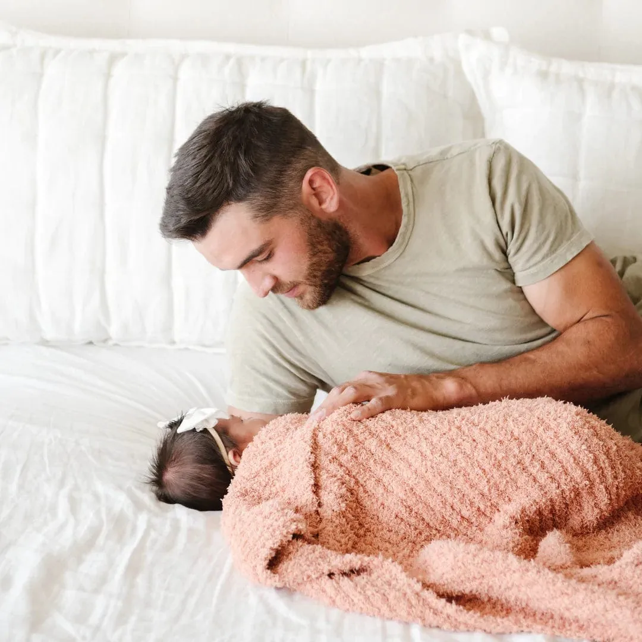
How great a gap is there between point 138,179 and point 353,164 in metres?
0.45

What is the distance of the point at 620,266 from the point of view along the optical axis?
1353 millimetres

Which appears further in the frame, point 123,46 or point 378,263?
point 123,46

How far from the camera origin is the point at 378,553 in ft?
3.08

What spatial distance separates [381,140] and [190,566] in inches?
37.1

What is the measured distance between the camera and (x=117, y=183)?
4.93 ft

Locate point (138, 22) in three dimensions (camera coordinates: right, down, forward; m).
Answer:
(-0.44, -0.72, 1.75)

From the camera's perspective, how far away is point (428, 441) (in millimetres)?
1006

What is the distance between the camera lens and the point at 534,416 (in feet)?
3.27

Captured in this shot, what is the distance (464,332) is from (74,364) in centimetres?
84

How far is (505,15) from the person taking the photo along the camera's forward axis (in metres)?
1.71

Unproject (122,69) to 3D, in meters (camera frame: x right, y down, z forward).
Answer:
(-0.42, -0.54, 1.54)

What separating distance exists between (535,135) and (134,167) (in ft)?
2.71

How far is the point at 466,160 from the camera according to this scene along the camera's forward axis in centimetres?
124

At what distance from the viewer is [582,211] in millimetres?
1467

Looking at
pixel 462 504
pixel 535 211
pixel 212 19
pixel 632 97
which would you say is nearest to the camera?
pixel 462 504

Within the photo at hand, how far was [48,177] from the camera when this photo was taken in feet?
4.94

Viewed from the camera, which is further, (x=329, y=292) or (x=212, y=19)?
(x=212, y=19)

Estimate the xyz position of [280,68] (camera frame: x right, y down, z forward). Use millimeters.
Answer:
(-86, -536, 1529)

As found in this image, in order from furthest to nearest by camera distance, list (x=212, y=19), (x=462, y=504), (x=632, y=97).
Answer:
(x=212, y=19)
(x=632, y=97)
(x=462, y=504)

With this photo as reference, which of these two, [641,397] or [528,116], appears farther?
[528,116]

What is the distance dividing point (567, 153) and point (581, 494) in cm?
78

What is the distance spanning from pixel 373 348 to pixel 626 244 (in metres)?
0.59
